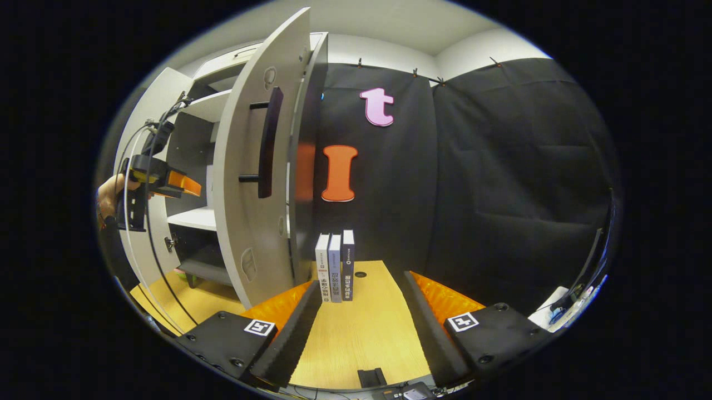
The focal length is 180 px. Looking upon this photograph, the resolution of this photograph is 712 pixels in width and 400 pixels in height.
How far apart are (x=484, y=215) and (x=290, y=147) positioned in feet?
2.625

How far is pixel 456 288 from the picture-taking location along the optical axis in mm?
724

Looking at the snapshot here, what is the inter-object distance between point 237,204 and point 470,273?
3.066 ft

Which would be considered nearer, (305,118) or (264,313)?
(264,313)

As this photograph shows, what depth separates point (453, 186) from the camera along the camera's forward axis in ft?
2.612

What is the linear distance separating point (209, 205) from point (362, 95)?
95.8 centimetres

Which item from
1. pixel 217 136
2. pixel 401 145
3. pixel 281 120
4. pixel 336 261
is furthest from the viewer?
pixel 401 145

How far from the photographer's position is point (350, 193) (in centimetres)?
82.6

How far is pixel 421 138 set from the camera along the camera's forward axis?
2.738ft

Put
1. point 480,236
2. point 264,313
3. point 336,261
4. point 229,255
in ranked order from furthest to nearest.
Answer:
point 480,236
point 336,261
point 229,255
point 264,313

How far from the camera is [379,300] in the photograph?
544 mm

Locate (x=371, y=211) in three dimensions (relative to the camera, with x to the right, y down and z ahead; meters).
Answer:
(0.071, 0.038, 0.855)

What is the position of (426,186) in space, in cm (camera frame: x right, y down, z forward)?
(36.5, -10.7, 86.5)

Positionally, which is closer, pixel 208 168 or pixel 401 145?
pixel 208 168

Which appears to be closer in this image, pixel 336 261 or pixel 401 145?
pixel 336 261

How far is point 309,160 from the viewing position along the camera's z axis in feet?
1.695

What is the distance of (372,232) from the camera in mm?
870

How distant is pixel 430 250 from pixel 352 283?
0.583 m

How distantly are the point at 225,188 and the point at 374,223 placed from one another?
773 mm

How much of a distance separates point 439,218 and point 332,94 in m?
0.947

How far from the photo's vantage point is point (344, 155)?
0.797 metres

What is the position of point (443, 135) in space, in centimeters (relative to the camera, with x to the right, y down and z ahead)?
(47.7, -43.5, 82.7)

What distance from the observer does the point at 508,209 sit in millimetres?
540
